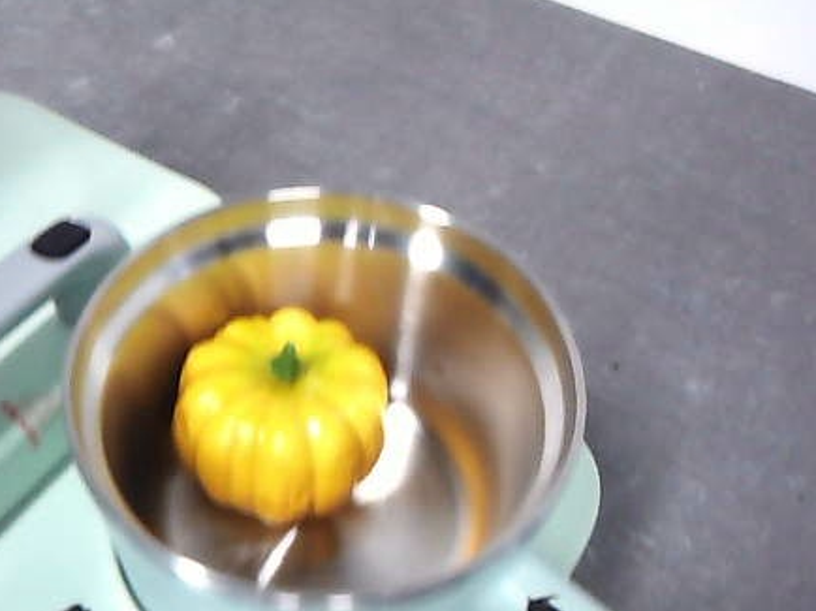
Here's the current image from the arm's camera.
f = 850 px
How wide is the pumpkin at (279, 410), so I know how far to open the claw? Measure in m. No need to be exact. roughly 0.07 metres
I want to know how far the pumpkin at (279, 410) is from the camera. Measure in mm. Close to 290 millimetres.
